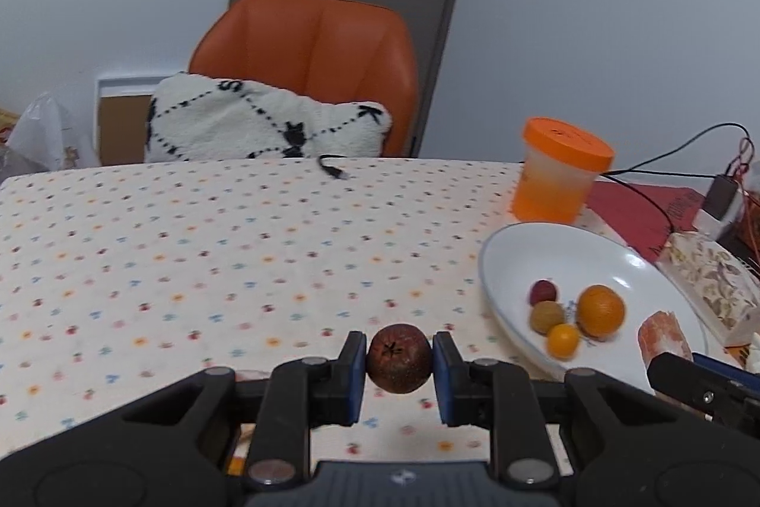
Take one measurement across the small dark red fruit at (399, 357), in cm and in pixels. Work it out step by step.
Actual size ~ 2.3 cm
Edge pixels: (399, 323), (399, 394)
Size in the image = 394 - 323 = 71 px
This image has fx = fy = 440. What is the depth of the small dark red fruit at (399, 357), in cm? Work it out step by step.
Depth = focal length * actual size / size in the image = 440 * 2.3 / 71 = 14.3 cm
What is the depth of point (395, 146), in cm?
83.3
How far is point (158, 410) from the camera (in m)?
0.08
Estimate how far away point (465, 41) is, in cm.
155.7
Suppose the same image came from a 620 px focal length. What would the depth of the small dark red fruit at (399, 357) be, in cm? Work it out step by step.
Depth = focal length * actual size / size in the image = 620 * 2.3 / 71 = 20.1 cm
